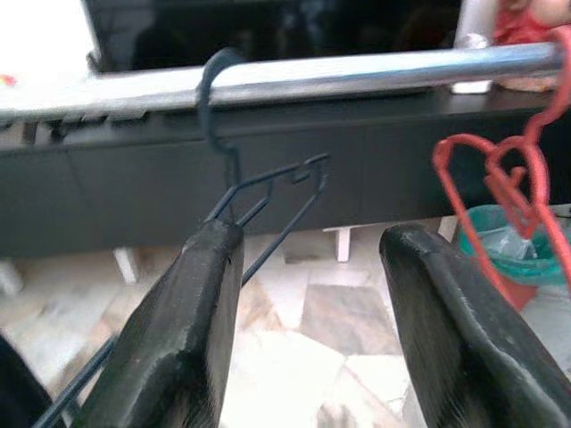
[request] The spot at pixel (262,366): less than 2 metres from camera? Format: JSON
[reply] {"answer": true}
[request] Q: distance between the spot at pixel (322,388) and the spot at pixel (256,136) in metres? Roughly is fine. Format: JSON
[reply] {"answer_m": 0.63}
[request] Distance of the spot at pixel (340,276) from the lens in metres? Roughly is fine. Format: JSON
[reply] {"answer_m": 1.17}
